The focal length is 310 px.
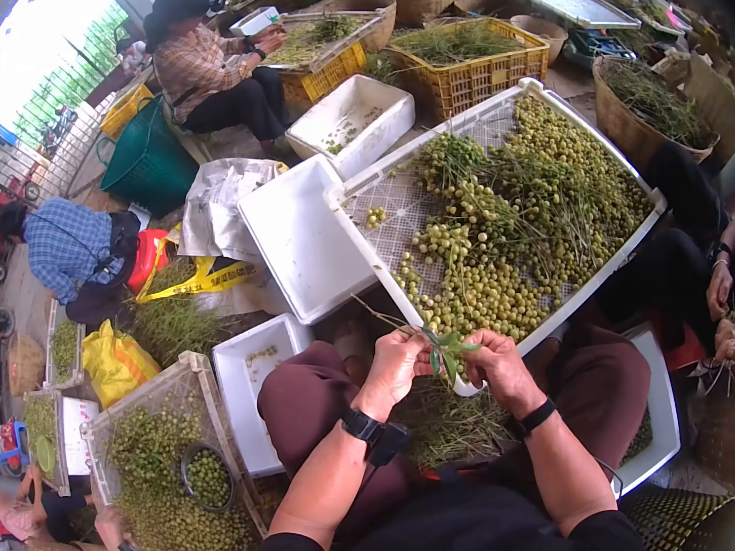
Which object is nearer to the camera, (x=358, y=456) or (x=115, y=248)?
(x=358, y=456)

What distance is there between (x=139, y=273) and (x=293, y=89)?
114.6cm

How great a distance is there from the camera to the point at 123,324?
1.073 metres

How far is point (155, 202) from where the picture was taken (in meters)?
1.381

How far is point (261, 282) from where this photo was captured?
45.03 inches

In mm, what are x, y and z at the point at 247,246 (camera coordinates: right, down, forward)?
(-430, -108, 1055)

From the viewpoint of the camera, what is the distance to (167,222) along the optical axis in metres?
1.474

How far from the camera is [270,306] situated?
1.083m

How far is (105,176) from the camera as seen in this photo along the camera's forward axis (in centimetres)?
111.8

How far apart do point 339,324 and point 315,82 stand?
112.4 cm

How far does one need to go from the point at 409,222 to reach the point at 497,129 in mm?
422

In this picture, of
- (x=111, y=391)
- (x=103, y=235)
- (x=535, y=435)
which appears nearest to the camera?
(x=535, y=435)

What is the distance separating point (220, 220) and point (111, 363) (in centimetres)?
68.1

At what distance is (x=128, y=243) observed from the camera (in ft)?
3.306

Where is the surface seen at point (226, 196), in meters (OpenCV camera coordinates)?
(-0.479, -0.276, 0.964)

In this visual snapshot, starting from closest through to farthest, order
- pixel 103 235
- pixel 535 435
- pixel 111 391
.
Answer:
pixel 535 435 → pixel 111 391 → pixel 103 235

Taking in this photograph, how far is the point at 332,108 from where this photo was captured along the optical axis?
1188 millimetres

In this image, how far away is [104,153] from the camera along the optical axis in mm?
2399

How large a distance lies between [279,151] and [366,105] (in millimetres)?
448

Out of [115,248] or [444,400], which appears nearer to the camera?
[444,400]

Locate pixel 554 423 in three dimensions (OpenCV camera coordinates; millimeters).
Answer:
(271, 204, 346)

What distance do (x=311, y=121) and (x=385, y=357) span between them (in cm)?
108.8

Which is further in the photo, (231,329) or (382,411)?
(231,329)
